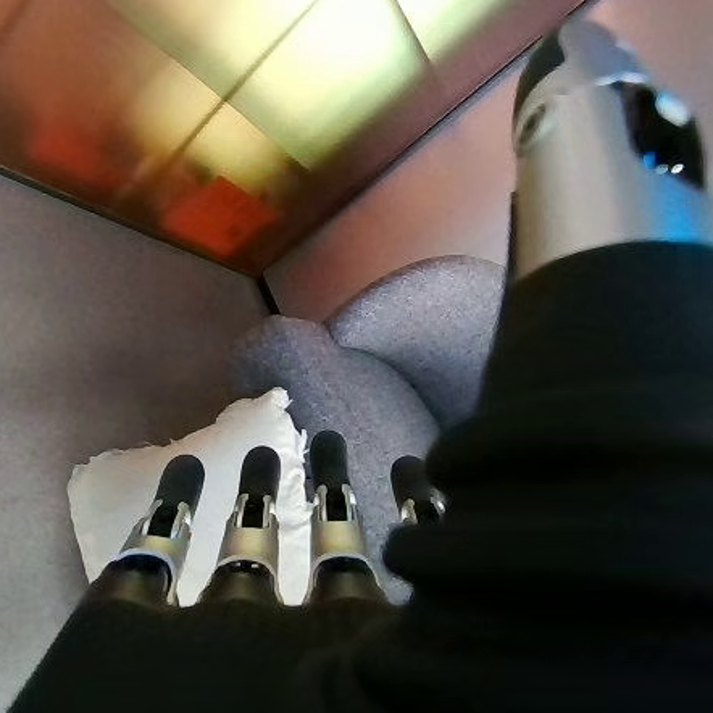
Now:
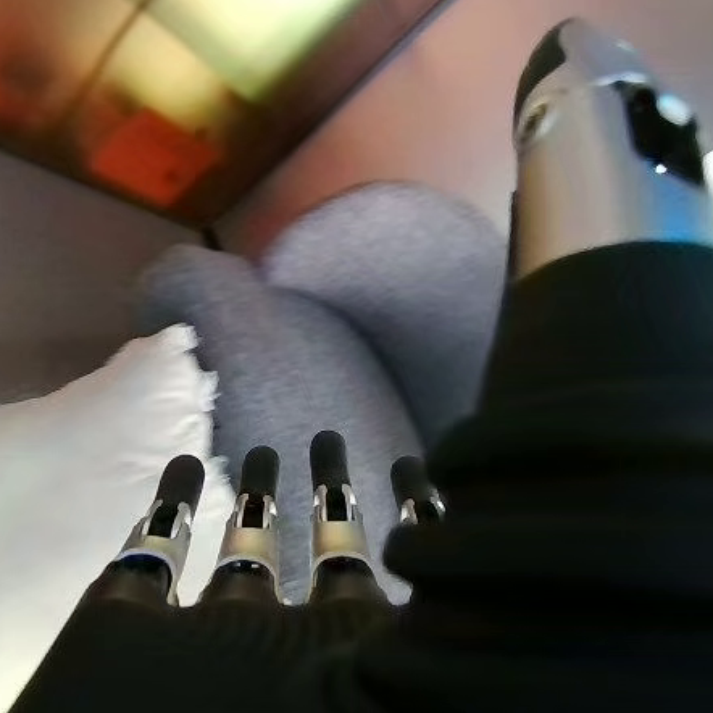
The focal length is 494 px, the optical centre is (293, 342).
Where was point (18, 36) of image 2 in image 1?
[122, 122]
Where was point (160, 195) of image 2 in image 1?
[222, 248]
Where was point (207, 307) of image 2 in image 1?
[299, 372]
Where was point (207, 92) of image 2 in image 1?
[271, 163]
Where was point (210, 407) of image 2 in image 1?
[304, 460]
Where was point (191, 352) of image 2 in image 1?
[286, 412]
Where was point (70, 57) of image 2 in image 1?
[162, 137]
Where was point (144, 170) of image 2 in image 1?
[209, 227]
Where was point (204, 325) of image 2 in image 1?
[295, 387]
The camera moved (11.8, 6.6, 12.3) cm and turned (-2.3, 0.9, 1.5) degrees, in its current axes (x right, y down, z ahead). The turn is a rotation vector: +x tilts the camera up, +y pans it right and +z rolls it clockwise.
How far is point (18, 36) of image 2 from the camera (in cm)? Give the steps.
Same point in image 1: (122, 122)
Lens distortion: small
Without the rotation = (122, 122) rotated by (2.3, -0.9, -1.5) degrees = (104, 101)
Shift in x = 104 - 18 = 86 px
Pixels from centre = 104 - 293 = -189 px
Depth = (focal length × move right - pixels from centre × move ahead) / shift = (494 × 11.8 - (-189) × 12.3) / 86 = (5829.2 - (-2324.7)) / 86 = 8153.9 / 86 = 94.8 cm
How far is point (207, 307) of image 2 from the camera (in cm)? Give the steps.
Same point in image 1: (299, 372)
Lens distortion: small
Without the rotation = (299, 372) rotated by (2.3, -0.9, -1.5) degrees = (292, 352)
Shift in x = 292 - 207 = 85 px
Pixels from centre = 292 - 293 = -1 px
Depth = (focal length × move right - pixels from centre × move ahead) / shift = (494 × 11.8 - (-1) × 12.3) / 85 = (5829.2 - (-12.3)) / 85 = 5841.5 / 85 = 68.7 cm
